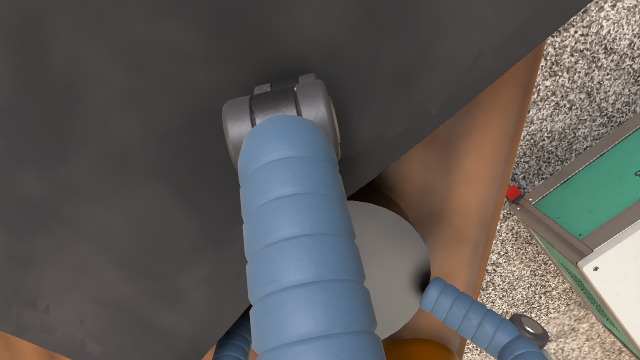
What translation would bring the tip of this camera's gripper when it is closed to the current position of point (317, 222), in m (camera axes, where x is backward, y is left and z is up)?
(0.126, 0.006, 0.026)

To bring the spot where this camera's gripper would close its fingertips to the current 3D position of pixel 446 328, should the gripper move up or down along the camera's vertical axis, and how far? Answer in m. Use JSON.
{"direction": "down", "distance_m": 0.050}

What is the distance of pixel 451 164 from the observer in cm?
16.6

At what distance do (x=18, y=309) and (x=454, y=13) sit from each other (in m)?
0.165

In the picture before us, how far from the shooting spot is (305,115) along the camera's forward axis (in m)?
0.059

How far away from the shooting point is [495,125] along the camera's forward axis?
16.1 centimetres

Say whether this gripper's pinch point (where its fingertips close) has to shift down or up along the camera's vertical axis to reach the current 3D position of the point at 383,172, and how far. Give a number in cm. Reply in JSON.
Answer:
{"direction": "up", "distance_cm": 3.4}

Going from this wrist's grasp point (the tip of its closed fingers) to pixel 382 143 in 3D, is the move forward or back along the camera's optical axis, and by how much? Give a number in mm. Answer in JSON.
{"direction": "back", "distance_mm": 52}

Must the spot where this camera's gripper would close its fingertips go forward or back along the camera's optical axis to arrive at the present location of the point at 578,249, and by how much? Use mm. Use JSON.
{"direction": "forward", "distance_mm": 563}

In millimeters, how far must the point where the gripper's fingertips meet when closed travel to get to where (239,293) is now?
53

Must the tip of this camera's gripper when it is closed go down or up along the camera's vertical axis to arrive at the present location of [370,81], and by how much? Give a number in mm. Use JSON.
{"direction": "up", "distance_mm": 60}

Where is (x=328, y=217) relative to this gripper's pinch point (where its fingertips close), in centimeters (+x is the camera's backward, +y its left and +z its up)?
(12.5, 0.4, 2.6)

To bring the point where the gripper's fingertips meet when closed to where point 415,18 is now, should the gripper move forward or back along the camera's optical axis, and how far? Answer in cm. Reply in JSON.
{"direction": "back", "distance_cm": 7.6}

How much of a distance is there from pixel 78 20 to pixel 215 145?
0.045 meters

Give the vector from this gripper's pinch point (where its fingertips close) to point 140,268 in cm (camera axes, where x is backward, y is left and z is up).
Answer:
(4.9, 6.5, 0.1)

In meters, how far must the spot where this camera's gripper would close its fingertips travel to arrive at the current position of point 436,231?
0.052

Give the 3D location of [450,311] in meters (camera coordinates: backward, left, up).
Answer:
(-0.152, -0.053, -0.054)

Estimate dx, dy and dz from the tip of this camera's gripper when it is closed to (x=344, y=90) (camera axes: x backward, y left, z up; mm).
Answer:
(64, -2, 58)

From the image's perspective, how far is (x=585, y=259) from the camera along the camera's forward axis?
0.712m

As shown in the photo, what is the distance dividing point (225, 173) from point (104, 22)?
0.051m
